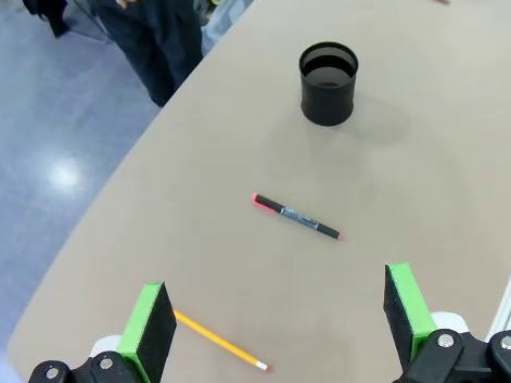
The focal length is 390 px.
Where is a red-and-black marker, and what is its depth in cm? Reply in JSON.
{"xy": [259, 199], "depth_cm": 55.0}
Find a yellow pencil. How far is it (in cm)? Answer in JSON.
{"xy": [246, 358], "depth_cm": 46.5}
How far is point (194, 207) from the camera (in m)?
0.56
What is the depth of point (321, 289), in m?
0.50
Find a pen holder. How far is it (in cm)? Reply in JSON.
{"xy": [329, 65], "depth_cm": 56.5}
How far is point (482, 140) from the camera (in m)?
0.56
